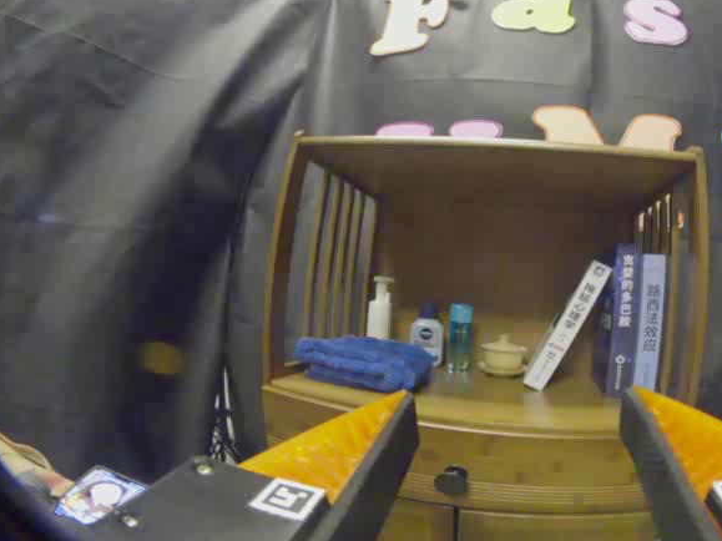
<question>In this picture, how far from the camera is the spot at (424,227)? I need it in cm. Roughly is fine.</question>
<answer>About 85 centimetres.</answer>
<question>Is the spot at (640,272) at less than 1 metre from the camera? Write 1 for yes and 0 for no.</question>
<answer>1</answer>
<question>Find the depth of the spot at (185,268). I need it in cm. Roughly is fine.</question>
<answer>About 90 centimetres.</answer>
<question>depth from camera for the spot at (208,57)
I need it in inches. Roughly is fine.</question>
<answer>About 33 inches.</answer>
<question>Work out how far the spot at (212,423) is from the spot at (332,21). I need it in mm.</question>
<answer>About 1380 millimetres.</answer>
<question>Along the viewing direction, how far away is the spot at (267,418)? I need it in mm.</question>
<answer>About 539 millimetres.</answer>
